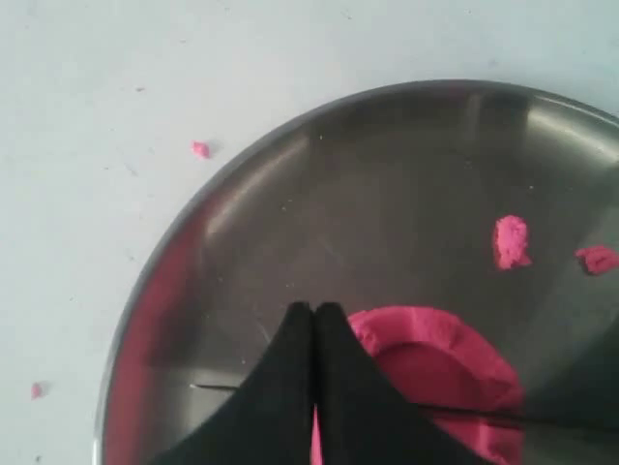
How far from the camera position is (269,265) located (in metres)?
0.191

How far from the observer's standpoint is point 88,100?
8.44 inches

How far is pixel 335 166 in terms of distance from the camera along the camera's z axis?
20.1 centimetres

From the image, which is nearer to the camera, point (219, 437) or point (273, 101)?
point (219, 437)

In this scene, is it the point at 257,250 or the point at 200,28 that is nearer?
the point at 257,250

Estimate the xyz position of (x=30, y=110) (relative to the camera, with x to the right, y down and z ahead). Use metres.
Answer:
(-0.122, -0.044, 0.212)

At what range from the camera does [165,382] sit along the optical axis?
175 millimetres

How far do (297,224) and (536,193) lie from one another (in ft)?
0.332

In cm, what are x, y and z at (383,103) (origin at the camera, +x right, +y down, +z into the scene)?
(3.2, -4.5, 20.1)

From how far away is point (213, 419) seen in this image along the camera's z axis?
7.0cm

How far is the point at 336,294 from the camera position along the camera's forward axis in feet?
0.620

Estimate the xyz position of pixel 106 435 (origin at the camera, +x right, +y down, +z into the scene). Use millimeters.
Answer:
(-69, 77, 166)

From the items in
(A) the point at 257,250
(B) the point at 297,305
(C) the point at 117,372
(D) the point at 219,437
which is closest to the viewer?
(D) the point at 219,437

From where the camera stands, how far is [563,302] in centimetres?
18.8

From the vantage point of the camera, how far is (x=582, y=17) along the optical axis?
23.8cm

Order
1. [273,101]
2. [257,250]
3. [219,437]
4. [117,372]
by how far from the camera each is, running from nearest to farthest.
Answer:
[219,437] → [117,372] → [257,250] → [273,101]

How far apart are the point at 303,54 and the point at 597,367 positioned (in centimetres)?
17.8

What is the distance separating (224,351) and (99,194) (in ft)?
0.277

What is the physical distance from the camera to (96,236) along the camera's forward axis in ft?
0.640

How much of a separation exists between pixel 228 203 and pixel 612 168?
161mm

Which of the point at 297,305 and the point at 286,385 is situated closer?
the point at 286,385

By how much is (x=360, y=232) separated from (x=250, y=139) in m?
0.064
